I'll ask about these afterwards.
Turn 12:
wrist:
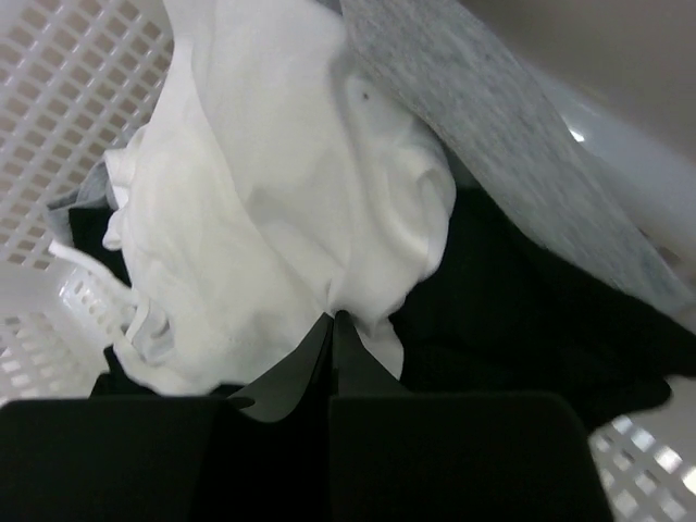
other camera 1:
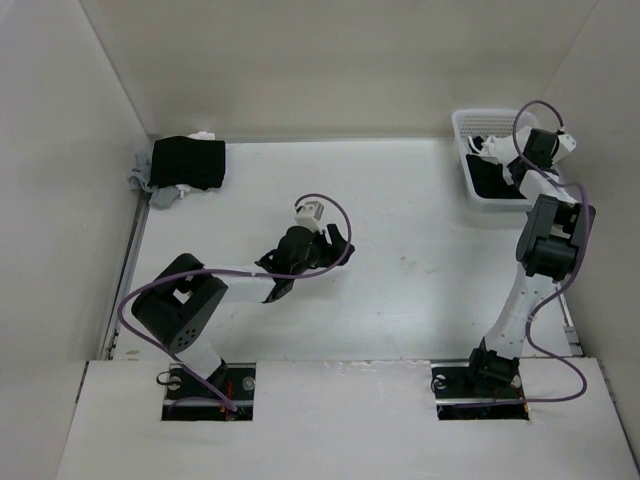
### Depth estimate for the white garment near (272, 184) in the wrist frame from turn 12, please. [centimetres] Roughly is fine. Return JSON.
{"result_cm": 14}

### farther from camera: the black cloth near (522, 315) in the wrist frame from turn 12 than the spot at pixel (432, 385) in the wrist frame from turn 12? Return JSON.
{"result": false}

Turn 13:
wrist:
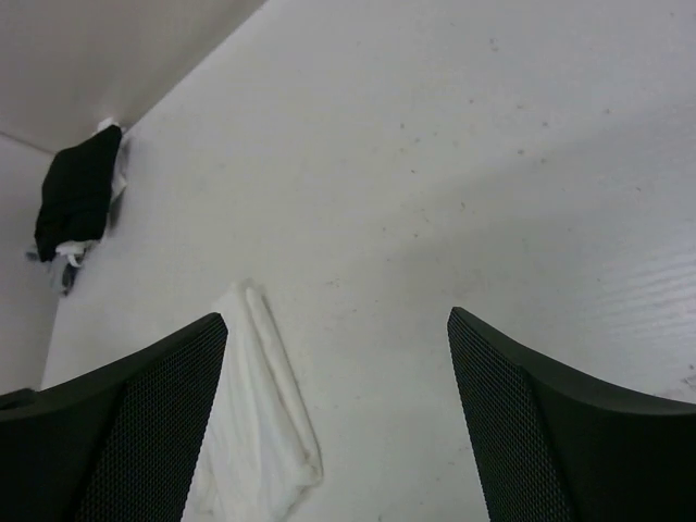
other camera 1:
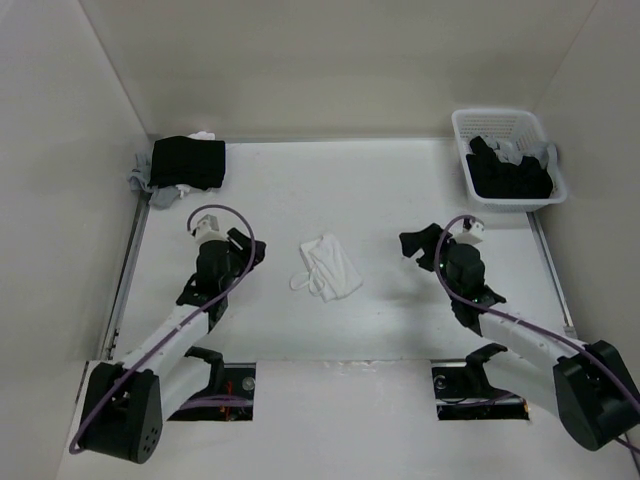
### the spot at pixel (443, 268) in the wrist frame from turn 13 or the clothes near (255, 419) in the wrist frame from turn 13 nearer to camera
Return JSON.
{"result": "spot at pixel (443, 268) in the wrist frame from turn 13"}

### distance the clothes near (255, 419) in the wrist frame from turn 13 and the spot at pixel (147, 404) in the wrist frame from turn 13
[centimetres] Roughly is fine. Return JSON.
{"result_cm": 25}

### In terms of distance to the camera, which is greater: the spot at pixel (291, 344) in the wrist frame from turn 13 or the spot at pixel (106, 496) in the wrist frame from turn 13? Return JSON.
{"result": "spot at pixel (291, 344) in the wrist frame from turn 13"}

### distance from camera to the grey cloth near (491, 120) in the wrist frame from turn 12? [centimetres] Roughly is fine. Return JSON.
{"result_cm": 9}

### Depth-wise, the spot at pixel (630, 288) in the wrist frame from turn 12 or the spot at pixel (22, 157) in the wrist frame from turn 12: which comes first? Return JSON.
{"result": "spot at pixel (630, 288) in the wrist frame from turn 12"}

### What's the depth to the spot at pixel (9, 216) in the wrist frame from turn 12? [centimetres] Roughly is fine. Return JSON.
{"result_cm": 23}

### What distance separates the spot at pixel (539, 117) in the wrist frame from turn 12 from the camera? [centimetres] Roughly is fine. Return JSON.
{"result_cm": 9}

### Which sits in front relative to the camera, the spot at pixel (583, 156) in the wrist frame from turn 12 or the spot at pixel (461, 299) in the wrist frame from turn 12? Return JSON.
{"result": "spot at pixel (583, 156) in the wrist frame from turn 12"}

